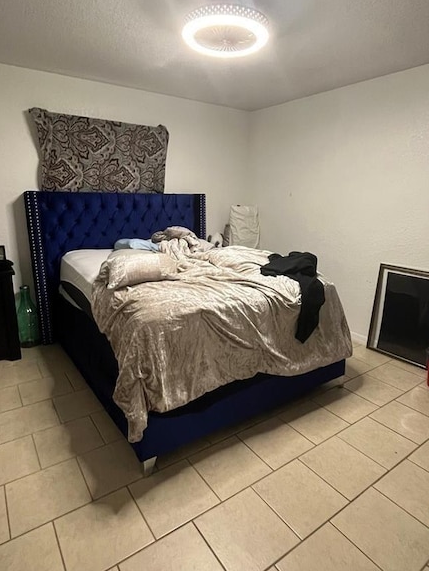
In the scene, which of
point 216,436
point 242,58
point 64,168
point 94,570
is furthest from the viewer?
point 64,168

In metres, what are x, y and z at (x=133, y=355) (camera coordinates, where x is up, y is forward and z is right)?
(-0.34, 1.69, -0.40)

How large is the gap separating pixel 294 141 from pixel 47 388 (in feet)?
11.3

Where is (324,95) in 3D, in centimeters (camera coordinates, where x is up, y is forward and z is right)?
(194, 345, 112)

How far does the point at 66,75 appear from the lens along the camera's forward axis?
3110mm

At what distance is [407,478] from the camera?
182cm

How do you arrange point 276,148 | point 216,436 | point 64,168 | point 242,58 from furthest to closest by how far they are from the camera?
point 276,148, point 64,168, point 242,58, point 216,436

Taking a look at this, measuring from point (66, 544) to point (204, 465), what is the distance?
716 millimetres

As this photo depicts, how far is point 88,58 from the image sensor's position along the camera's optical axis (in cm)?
269

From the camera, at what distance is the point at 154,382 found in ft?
5.57

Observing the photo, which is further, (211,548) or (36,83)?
(36,83)

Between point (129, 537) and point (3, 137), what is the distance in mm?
3156

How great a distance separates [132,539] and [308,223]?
3247 millimetres

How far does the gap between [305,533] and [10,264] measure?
2810 mm

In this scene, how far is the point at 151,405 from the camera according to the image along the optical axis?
172 cm

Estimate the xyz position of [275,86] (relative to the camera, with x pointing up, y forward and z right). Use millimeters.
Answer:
(1963, 3335, 601)

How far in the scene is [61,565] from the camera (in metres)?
1.37

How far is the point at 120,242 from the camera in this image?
331 cm

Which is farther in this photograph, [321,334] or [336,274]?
[336,274]

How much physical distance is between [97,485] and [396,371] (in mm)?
2441

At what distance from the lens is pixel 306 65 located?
2.78m

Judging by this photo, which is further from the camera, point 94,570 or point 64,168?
point 64,168

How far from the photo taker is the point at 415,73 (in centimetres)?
275
